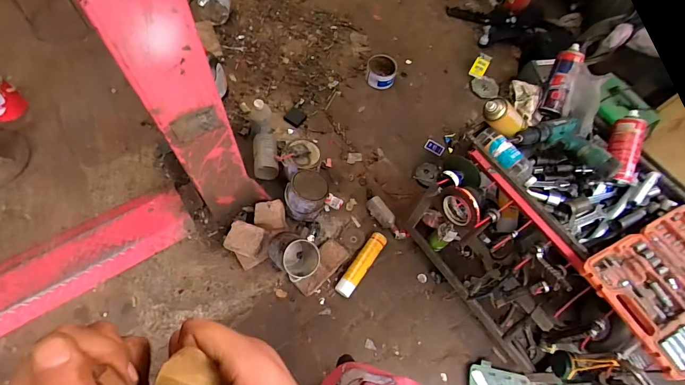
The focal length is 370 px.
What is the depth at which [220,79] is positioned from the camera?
169.4cm

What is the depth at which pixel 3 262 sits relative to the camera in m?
1.405

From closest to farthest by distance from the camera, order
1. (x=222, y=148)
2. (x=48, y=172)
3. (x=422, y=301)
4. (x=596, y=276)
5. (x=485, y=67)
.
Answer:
(x=596, y=276) < (x=222, y=148) < (x=422, y=301) < (x=48, y=172) < (x=485, y=67)

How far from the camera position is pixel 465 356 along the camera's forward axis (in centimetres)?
137.6

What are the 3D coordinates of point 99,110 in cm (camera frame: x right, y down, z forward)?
(-115.5, -39.2, 176.5)

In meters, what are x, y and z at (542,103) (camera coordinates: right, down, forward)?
(0.508, -0.227, 0.942)

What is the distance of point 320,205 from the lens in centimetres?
145.5

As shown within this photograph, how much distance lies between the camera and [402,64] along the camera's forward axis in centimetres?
192.5

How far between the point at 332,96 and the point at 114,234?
1.126 m

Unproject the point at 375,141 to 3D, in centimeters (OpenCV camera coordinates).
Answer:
(15.8, -24.4, 176.8)

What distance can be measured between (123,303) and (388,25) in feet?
6.005

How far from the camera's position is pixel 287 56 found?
1.933 meters

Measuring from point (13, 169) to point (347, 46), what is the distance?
162.6 centimetres

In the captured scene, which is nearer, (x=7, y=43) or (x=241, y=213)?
(x=241, y=213)

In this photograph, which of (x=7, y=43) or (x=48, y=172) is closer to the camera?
(x=48, y=172)

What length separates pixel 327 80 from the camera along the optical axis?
6.161 ft

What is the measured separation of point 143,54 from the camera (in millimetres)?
765

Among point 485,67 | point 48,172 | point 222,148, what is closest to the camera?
point 222,148

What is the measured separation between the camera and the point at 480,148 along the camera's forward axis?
0.902m

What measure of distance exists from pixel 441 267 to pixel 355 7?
1.530m

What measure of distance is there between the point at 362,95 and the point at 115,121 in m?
1.181

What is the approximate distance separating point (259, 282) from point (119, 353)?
1.287m
